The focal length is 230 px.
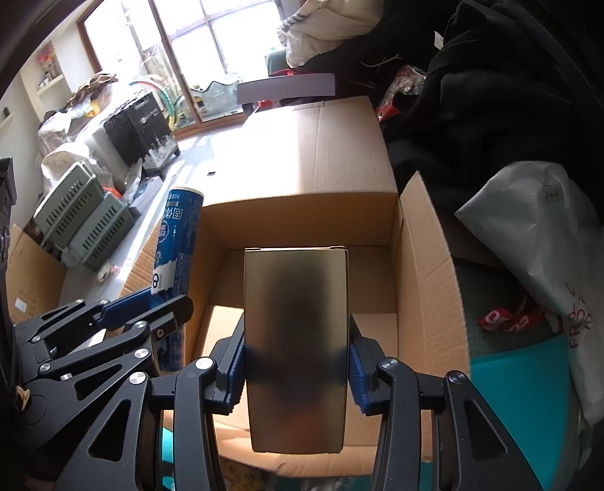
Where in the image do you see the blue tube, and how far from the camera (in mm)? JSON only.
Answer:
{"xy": [176, 242], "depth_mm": 139}

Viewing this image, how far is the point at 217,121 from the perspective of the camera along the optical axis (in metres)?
1.714

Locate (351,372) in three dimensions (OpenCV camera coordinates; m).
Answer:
(0.022, 0.047, 0.085)

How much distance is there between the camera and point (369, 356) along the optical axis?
82 millimetres

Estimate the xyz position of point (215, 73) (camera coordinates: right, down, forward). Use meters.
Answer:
(-0.983, -2.195, 1.994)

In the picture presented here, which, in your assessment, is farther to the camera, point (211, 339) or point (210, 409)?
point (211, 339)

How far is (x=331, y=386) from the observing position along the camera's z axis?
0.282ft

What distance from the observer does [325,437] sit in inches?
3.19

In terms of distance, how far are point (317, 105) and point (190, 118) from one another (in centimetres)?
239.7

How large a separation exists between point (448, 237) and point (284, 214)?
0.197m

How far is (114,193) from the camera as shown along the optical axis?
39.83 inches

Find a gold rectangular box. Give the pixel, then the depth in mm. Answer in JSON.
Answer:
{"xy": [295, 340], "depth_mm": 90}

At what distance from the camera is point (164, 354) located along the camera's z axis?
13.1 centimetres

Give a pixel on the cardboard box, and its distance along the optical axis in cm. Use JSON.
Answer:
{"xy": [423, 264], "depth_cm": 15.3}

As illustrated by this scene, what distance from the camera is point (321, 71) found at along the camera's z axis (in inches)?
14.55

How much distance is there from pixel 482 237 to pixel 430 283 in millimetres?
114

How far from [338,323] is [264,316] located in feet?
0.098

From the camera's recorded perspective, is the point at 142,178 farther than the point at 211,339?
Yes

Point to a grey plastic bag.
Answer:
(529, 242)

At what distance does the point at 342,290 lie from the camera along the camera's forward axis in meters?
0.093

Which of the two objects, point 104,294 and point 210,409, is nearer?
point 210,409
